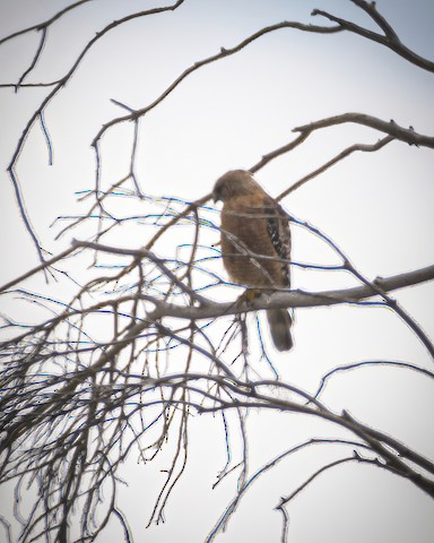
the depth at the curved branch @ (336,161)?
1.78 m
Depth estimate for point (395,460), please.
1.52 m
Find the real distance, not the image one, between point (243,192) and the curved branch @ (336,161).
0.77 m
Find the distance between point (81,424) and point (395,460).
0.63 m
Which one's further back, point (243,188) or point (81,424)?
Point (243,188)
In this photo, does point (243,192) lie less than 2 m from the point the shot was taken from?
Nope
